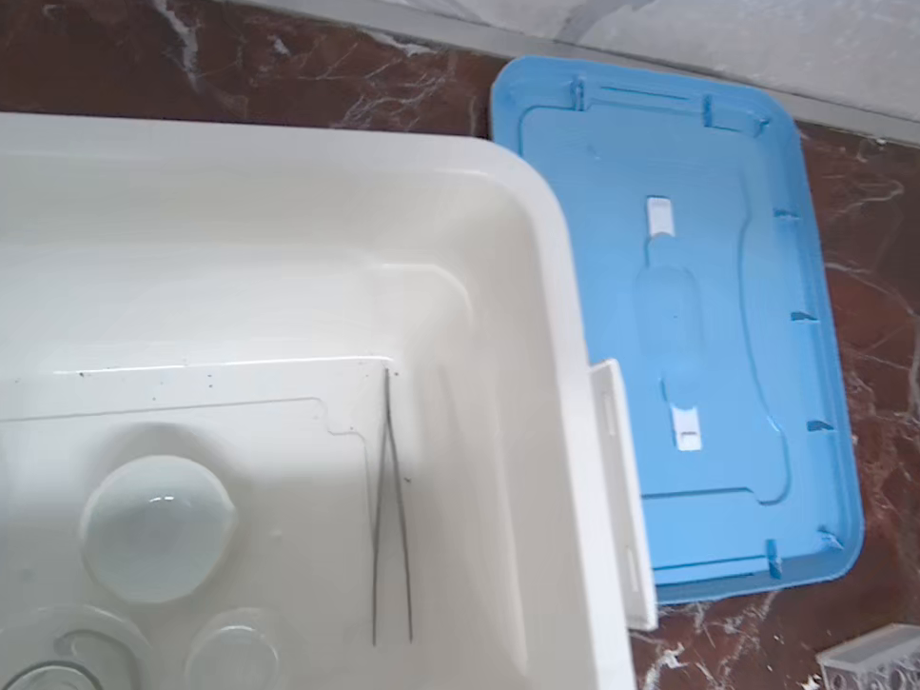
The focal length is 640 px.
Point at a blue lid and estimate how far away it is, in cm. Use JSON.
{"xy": [669, 161], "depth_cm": 45.9}
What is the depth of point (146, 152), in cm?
19.8
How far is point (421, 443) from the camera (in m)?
0.36
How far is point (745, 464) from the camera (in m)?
0.43
